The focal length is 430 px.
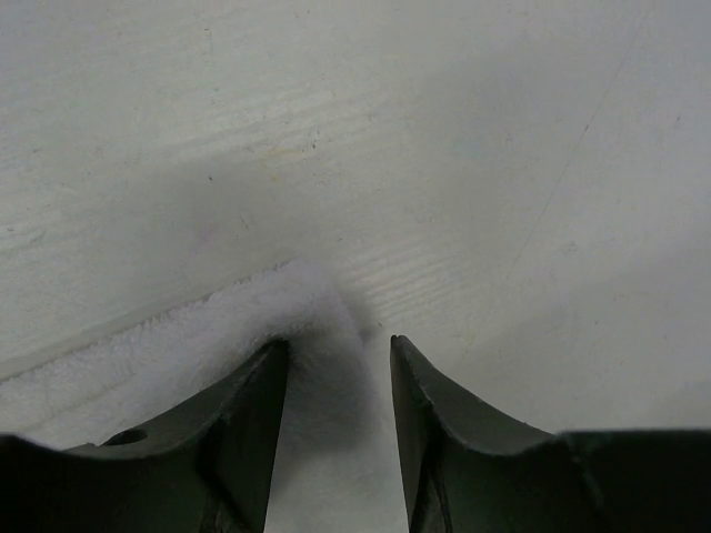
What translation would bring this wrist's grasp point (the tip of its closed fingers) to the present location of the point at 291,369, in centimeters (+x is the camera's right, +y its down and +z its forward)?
(-1.7, 1.1, 0.6)

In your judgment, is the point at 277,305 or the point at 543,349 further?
the point at 543,349

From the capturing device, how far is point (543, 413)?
19.5 cm

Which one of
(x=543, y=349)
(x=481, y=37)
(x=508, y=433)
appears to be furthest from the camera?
(x=543, y=349)

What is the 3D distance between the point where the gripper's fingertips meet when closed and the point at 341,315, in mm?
12

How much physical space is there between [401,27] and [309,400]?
13.5 cm

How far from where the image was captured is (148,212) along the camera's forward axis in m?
0.135

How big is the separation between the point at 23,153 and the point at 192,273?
0.057 meters

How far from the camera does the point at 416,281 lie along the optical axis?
6.48 inches

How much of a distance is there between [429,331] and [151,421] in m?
0.112

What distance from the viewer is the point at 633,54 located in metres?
0.173

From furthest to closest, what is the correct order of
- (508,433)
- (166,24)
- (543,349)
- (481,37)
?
(543,349)
(481,37)
(166,24)
(508,433)

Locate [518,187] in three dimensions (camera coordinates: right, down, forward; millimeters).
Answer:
(61, -33, 170)

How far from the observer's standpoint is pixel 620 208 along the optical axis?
0.186 m

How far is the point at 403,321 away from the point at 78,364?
111 mm

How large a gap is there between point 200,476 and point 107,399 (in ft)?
0.319

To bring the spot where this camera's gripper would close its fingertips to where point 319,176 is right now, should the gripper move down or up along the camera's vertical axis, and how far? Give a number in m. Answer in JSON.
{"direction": "up", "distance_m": 0.056}

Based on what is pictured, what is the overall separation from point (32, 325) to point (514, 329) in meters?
0.173

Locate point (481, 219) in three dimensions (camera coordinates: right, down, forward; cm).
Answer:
(4.6, -2.0, 16.8)

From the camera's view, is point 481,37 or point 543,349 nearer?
point 481,37

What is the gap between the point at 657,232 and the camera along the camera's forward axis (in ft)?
0.637

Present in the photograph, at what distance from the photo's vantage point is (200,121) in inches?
5.27

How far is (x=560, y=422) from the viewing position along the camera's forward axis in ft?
0.652

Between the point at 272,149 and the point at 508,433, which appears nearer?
the point at 508,433

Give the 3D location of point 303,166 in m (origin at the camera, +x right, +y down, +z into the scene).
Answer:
(-0.020, -0.035, 0.145)

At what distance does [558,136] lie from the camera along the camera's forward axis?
0.170 metres

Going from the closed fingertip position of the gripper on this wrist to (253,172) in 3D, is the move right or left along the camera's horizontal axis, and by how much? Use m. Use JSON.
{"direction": "left", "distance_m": 0.027}
